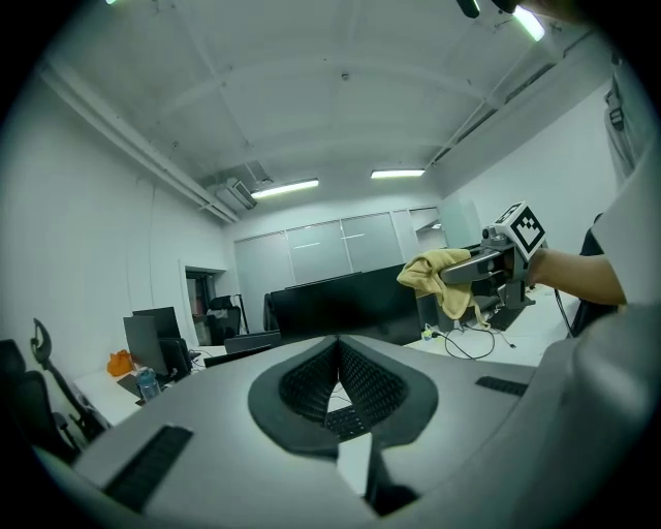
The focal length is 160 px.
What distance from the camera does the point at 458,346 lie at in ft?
1.844

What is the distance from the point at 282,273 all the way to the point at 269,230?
959 mm

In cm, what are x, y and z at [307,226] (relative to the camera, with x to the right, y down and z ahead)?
(-53.3, -71.8, 322.3)

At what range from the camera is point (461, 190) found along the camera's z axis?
2.818 meters

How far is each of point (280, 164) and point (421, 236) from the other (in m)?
3.551

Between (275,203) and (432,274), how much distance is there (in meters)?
3.583

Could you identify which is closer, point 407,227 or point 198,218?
point 198,218

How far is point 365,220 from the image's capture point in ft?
10.903

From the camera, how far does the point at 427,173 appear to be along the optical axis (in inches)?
141.16

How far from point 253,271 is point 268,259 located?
1.296 ft

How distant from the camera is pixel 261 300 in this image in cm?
299.0

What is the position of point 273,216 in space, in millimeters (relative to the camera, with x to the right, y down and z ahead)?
(-1291, -964, 3197)

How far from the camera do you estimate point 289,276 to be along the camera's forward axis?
10.099 ft

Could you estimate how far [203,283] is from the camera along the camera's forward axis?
249.7 cm

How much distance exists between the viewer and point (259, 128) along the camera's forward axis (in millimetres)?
1875

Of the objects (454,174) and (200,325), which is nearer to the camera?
(200,325)

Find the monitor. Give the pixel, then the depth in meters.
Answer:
[336,307], 0.632 meters

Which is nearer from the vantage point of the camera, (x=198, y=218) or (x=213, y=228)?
(x=198, y=218)

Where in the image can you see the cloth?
(436,281)
